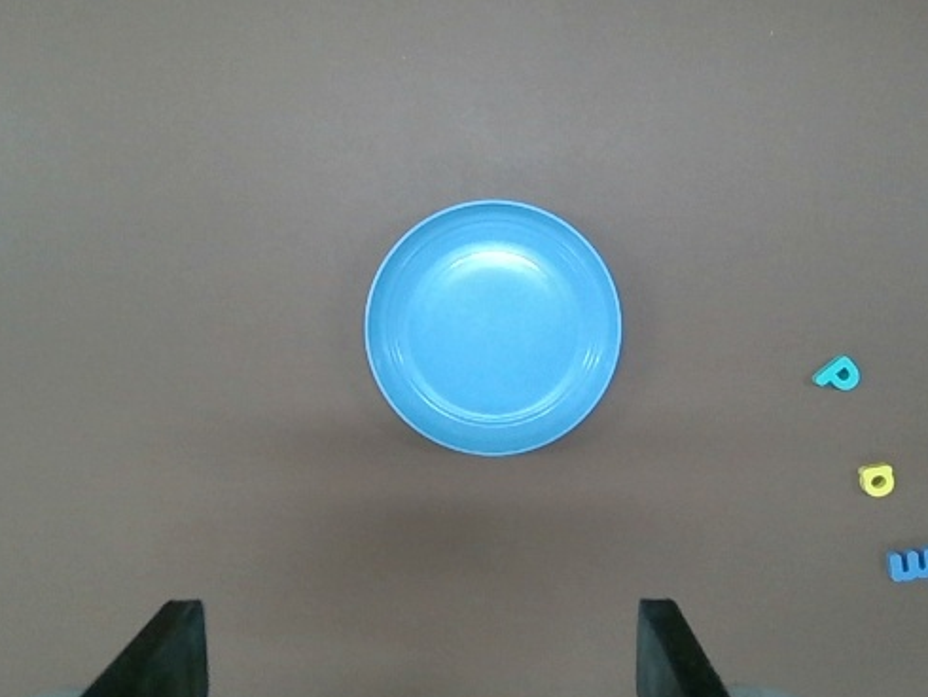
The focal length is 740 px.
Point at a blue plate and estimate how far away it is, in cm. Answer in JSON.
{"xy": [491, 326], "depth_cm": 58.3}
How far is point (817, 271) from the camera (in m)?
0.578
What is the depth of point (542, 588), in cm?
61.0
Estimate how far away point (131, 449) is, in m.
0.607
